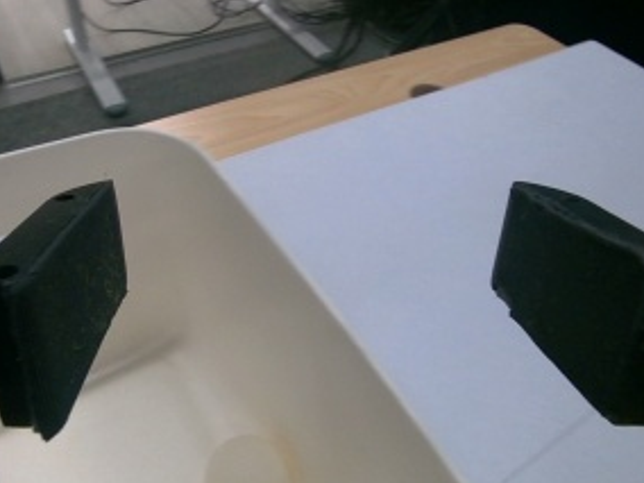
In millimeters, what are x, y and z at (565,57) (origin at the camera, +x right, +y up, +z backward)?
(285, 216, -610)

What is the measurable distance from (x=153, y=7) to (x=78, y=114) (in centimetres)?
78.4

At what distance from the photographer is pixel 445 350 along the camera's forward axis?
1.025 ft

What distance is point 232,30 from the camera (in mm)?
1998

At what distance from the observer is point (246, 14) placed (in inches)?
82.15

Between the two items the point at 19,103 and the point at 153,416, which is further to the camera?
the point at 19,103

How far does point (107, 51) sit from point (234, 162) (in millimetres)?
1656

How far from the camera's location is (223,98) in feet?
5.478

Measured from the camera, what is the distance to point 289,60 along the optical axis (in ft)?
6.229

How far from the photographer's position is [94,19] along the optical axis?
6.220 feet

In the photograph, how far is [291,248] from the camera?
348 millimetres

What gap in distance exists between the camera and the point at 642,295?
7.5 centimetres

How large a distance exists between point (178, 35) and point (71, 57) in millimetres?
420

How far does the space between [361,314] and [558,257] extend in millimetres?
234

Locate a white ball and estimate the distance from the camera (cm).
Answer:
(248, 479), 22.9 cm

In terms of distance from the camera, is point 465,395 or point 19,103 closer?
point 465,395

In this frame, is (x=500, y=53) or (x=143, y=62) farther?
(x=143, y=62)

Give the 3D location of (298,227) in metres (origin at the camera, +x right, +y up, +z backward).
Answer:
(-0.018, 0.010, -0.363)
